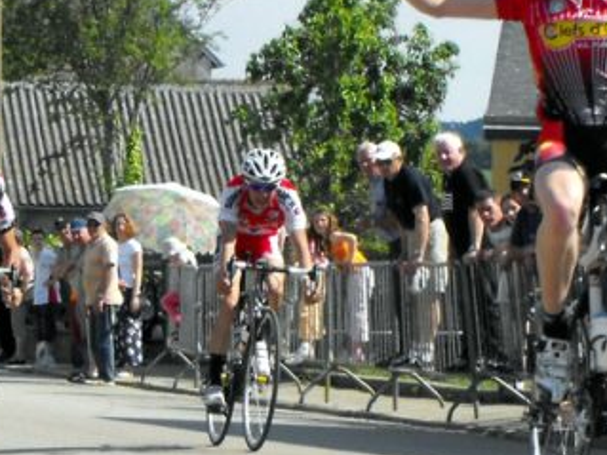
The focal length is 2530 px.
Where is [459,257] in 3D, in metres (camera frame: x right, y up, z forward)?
(1.21, -0.24, 19.67)

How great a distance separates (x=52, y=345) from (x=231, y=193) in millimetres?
17790

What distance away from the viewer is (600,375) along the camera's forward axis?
972cm

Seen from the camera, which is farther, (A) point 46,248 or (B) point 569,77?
(A) point 46,248

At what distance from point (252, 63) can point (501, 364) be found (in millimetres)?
46077

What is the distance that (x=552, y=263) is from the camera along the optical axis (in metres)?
9.75

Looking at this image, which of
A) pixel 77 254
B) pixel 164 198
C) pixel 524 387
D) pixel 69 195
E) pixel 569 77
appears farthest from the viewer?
pixel 69 195

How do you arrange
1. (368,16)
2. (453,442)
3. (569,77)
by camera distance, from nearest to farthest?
1. (569,77)
2. (453,442)
3. (368,16)

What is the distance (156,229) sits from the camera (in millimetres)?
39760

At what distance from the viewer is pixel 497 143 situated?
42316 millimetres

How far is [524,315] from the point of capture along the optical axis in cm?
1767

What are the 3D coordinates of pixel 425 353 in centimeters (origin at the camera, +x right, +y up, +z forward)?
(95, -98, 1964)

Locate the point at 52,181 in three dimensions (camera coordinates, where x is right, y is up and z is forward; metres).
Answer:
(-7.79, 1.42, 78.30)

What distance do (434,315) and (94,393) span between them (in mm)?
5530

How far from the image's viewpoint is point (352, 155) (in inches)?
2545

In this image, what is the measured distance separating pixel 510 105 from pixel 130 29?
109ft

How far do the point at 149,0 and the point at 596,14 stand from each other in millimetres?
62501

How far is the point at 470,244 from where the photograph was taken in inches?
763

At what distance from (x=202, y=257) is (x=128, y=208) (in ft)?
17.1

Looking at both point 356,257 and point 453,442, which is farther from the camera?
point 356,257

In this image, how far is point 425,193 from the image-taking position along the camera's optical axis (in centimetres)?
1975

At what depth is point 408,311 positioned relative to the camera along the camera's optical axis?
65.3ft

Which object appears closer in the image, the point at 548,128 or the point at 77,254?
the point at 548,128
